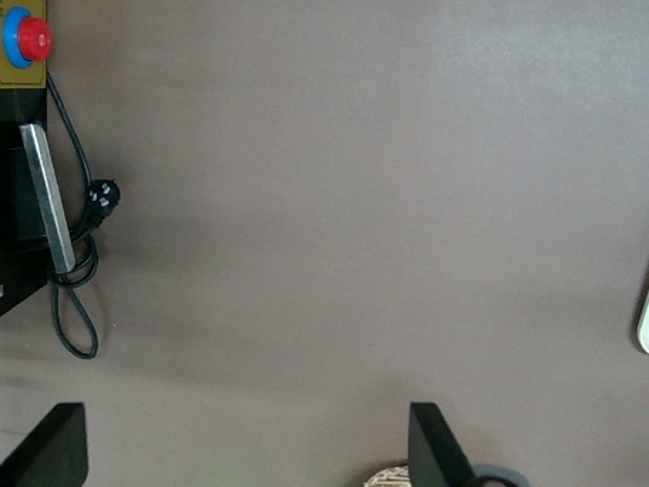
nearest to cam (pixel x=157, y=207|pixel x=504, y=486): pixel x=504, y=486
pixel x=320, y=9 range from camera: 56 centimetres
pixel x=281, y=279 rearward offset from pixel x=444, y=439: 52 centimetres
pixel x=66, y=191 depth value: 61 centimetres
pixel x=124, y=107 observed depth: 59 centimetres
